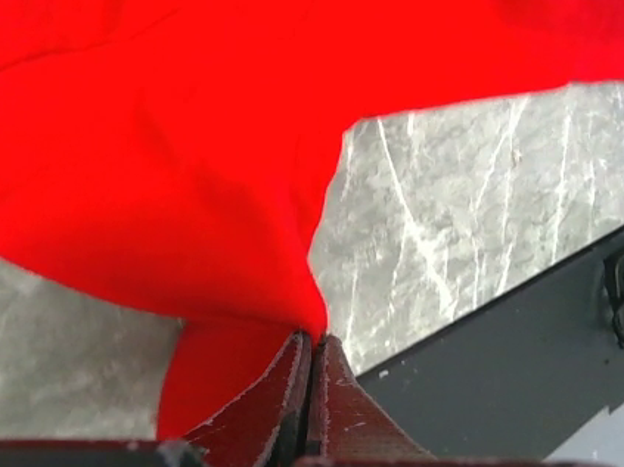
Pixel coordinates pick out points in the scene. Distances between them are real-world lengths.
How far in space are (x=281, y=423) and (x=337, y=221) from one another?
0.606 ft

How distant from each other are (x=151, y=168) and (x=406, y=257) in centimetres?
13.3

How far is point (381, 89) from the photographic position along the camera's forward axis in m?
0.28

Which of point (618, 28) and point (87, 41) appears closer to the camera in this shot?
point (87, 41)

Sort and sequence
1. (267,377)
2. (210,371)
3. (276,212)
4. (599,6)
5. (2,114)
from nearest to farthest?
1. (267,377)
2. (2,114)
3. (210,371)
4. (276,212)
5. (599,6)

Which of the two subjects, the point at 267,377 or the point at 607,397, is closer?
the point at 267,377

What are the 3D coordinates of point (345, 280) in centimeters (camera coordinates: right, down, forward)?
(1.6, 2.2, 27.0)

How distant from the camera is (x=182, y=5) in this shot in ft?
0.73

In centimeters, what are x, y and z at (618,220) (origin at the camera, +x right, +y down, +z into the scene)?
(21.5, -0.9, 39.4)

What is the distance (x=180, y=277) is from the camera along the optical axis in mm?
220

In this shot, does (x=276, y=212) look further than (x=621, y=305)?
No

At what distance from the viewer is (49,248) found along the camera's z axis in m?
0.20

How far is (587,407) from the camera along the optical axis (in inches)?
15.04

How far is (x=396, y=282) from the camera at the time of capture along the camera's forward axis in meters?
0.29

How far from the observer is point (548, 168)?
348mm

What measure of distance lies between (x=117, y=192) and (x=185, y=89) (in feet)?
0.15

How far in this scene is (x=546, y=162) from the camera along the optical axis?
1.139ft

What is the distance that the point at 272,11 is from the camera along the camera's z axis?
0.24m

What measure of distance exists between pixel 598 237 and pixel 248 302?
268 millimetres

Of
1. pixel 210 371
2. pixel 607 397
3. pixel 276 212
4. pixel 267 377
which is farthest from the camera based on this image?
pixel 607 397

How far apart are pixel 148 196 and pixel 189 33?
6.3cm

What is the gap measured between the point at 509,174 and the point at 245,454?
29.1cm

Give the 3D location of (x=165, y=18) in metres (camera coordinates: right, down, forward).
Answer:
(-0.053, -0.078, 0.218)
